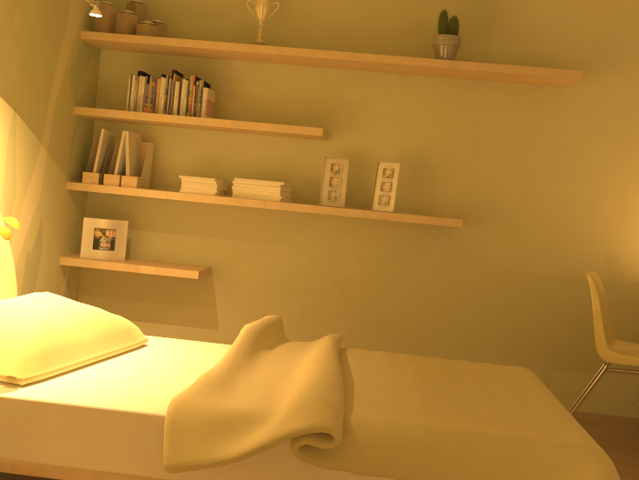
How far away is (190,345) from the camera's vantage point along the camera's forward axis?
308cm

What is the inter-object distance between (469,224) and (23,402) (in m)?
2.67

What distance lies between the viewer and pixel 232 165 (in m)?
4.30

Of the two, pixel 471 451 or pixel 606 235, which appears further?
pixel 606 235

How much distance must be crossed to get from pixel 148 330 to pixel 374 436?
8.44 ft

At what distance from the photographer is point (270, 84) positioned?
426cm

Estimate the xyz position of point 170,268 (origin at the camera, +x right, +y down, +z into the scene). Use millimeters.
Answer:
(-782, 147, 4060)

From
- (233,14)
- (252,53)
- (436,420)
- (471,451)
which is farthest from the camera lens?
(233,14)

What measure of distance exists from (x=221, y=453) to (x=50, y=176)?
2323mm

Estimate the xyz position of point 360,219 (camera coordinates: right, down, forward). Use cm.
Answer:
(23, -11, 425)

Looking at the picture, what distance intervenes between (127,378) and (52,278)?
5.74 ft

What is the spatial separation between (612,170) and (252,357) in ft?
8.00

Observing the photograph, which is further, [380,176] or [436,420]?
[380,176]

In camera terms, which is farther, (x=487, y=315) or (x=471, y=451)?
(x=487, y=315)

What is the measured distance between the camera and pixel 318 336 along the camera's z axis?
14.1 feet

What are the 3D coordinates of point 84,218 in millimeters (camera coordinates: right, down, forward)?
(-1257, -115, 4127)

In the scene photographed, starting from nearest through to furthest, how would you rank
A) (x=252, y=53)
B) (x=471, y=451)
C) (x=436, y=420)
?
(x=471, y=451) < (x=436, y=420) < (x=252, y=53)

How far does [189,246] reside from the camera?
171 inches

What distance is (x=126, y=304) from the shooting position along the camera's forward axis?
14.4 feet

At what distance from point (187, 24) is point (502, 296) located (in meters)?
2.30

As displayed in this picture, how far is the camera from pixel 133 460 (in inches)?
84.6

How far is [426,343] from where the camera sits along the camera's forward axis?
425 centimetres

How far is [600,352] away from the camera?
3.48 metres
